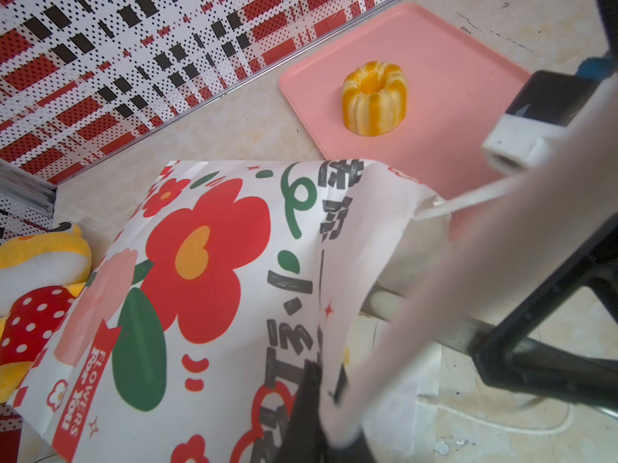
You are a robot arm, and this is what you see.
Input: Kindly provide the distance between the point at (x=192, y=395) and the point at (x=221, y=337). I need it in inches. Answer in JSON.
Output: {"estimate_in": 1}
Input: Looking at this photo, what's the depth of the point at (x=332, y=23), in inches? Answer in JSON.
Output: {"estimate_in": 20}
Input: does the camera sit more than 3.1 inches from the point at (x=192, y=395)
Answer in JSON.
Output: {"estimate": true}
Input: Which one is less deep in the scene, the point at (x=249, y=423) or the point at (x=347, y=88)? Answer in JSON.
Output: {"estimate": "point at (x=249, y=423)"}
Input: Could you work out the distance between the point at (x=374, y=120) and the point at (x=249, y=423), in inches? Answer in JSON.
Output: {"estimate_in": 12}
Input: How far from the camera would you say the point at (x=22, y=336) is, in inches? Answer in JSON.
Output: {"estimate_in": 11}
Input: Given 22 inches, is the point at (x=374, y=120) nearer the camera than that? Answer in JSON.
Output: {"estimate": true}
Input: what is distance of the point at (x=221, y=337) to the camera
I need it in inches. Answer in JSON.
Output: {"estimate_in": 5}
